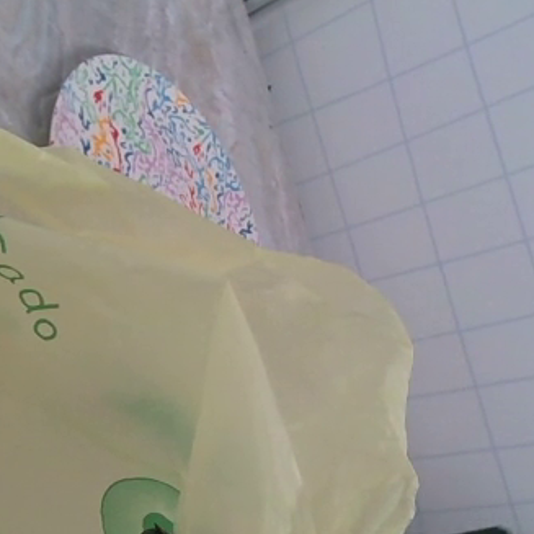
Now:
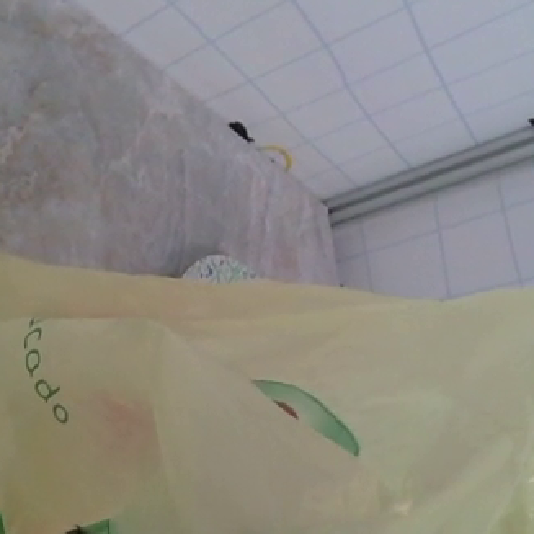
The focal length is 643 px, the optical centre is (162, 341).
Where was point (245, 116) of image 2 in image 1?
out of view
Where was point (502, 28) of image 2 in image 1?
out of view
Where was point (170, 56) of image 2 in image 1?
out of view
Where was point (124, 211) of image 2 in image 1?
out of view
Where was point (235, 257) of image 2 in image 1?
[132, 56]
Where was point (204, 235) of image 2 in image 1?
[89, 33]
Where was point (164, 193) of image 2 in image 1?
out of view
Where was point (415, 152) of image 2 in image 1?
out of view
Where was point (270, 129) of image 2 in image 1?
out of view
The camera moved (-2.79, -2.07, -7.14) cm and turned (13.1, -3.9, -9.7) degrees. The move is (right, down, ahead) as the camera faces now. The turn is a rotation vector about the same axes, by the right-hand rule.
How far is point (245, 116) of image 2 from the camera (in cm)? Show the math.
Same point in image 1: out of view, so can't triangulate
Estimated depth ≈ 68.1 cm
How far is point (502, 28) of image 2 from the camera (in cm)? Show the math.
Same point in image 1: out of view, so can't triangulate
Estimated depth ≈ 58.2 cm
